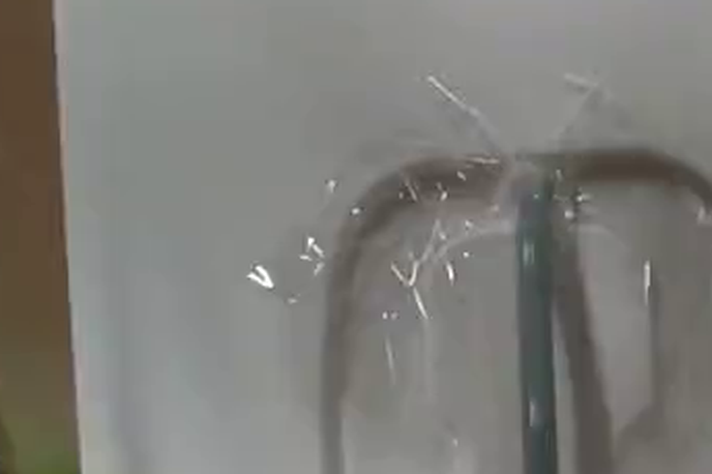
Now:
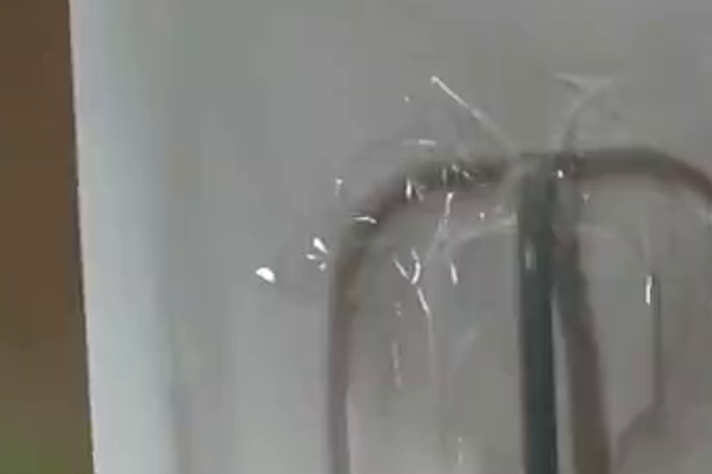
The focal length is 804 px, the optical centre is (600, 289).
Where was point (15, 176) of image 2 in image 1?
[52, 181]
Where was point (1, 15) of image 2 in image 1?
[39, 40]
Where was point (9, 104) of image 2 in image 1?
[46, 117]
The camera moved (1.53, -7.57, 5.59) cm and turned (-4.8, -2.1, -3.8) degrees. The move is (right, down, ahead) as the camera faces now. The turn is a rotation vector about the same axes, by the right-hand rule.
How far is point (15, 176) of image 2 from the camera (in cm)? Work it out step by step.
Same point in image 1: (52, 181)
Lens distortion: too large to triangulate
Depth by eye ~ 50.6 cm
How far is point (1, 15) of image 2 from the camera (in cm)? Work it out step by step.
Same point in image 1: (39, 40)
Lens distortion: too large to triangulate
Depth by eye ~ 50.1 cm
